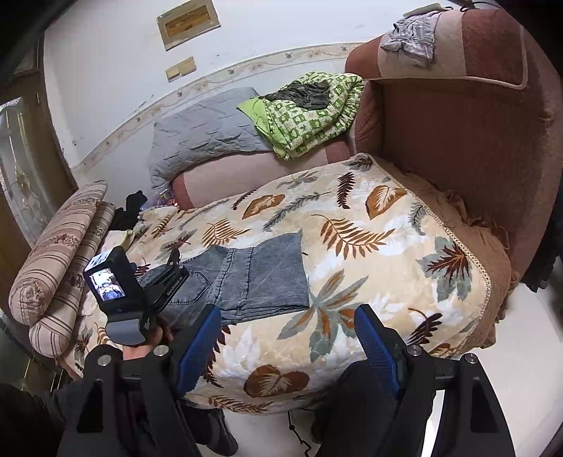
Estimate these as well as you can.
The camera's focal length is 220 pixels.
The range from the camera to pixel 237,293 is 39 centimetres.
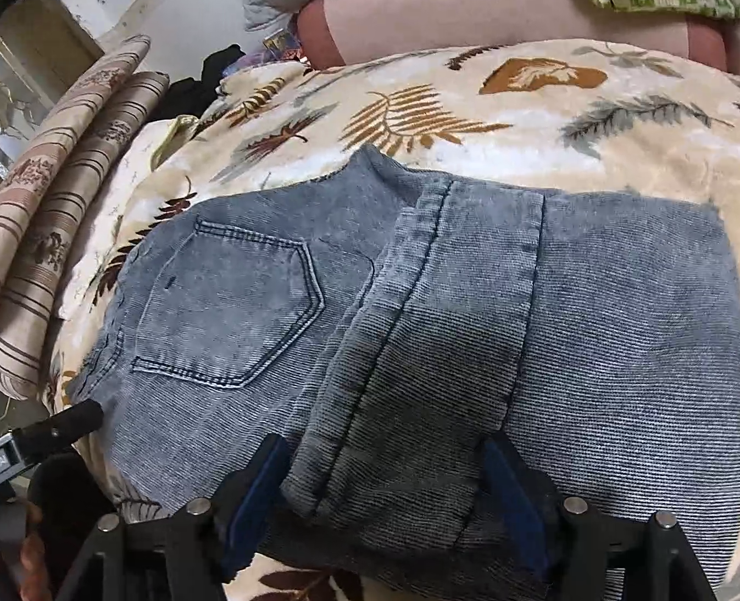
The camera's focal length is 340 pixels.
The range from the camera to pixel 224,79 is 61 centimetres.
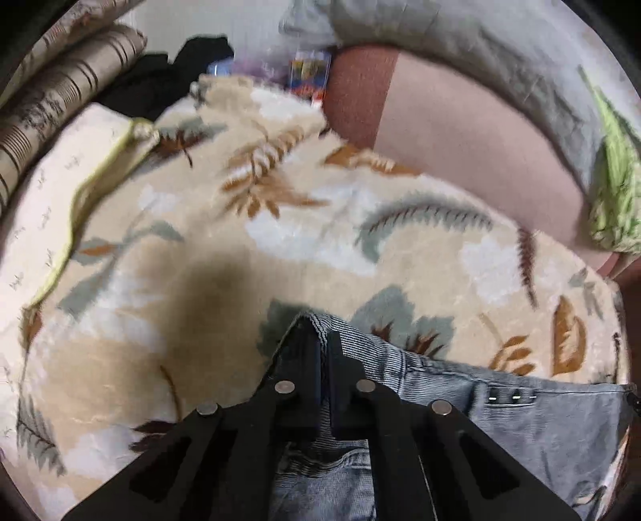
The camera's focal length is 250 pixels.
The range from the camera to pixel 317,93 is 32 centimetres.
